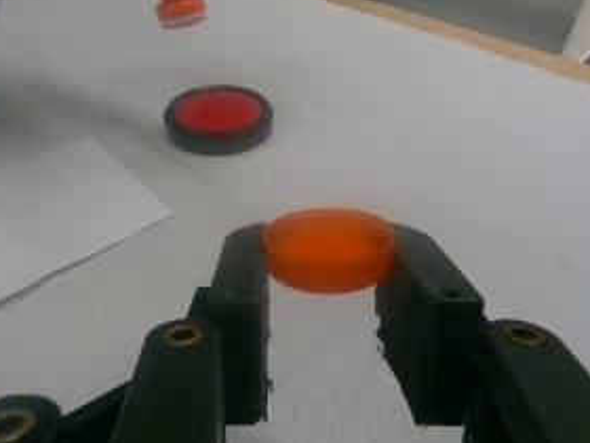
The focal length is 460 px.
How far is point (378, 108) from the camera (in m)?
0.32
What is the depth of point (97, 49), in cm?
38.9
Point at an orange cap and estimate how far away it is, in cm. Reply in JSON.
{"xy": [180, 9], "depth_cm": 23.6}
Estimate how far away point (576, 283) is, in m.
0.21
